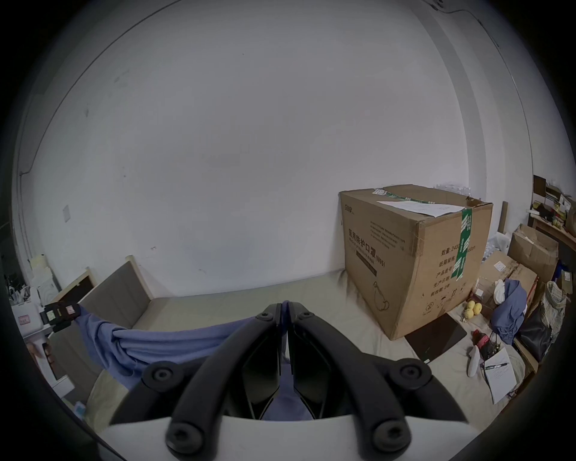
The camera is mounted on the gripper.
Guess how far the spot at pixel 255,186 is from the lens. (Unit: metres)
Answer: The depth is 0.891 metres.
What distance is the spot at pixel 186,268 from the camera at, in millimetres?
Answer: It's about 1002 millimetres away.
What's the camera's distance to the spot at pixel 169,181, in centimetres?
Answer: The spot at pixel 169,181 sits about 82.6 centimetres away.
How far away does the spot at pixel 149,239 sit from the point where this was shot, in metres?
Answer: The spot at pixel 149,239 sits about 0.915 metres away.
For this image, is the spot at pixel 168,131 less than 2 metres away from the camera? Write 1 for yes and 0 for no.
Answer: 1
